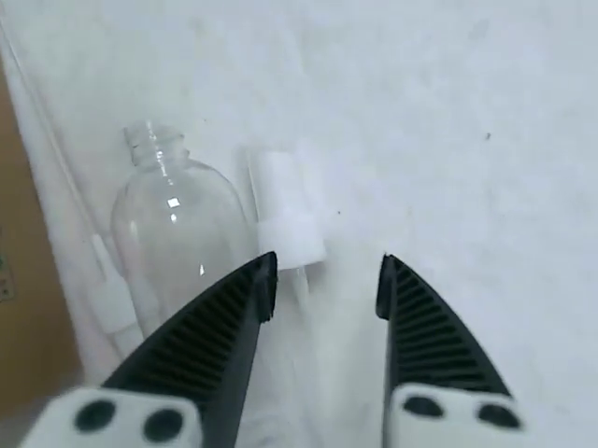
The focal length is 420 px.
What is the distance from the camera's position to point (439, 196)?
0.17m

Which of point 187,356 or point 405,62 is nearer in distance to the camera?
point 187,356

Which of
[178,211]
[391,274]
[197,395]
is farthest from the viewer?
[178,211]

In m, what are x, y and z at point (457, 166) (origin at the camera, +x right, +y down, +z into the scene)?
(0.059, -0.023, 0.167)

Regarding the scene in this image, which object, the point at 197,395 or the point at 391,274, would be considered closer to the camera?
the point at 197,395

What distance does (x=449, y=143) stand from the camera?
16.8 cm

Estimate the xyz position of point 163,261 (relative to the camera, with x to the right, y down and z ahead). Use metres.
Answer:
(-0.063, 0.016, 0.183)

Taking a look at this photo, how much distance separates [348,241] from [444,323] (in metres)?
0.07

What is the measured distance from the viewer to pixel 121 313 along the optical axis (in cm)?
18.5

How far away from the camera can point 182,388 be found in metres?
0.08

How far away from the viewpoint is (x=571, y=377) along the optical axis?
158mm

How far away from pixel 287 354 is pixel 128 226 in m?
0.09

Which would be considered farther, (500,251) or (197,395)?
(500,251)

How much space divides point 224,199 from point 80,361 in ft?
0.31

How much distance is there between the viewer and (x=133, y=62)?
18.7cm

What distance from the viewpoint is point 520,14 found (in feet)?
0.55

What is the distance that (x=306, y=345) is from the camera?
0.563 feet

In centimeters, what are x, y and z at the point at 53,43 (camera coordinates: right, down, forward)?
(-11.7, -8.3, 19.3)

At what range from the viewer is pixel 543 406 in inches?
6.26

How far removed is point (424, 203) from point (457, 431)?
0.355 feet

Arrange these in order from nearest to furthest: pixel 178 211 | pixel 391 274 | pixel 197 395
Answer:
pixel 197 395, pixel 391 274, pixel 178 211

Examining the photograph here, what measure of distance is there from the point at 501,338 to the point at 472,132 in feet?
0.27

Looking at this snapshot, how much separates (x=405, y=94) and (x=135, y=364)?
13.9 centimetres
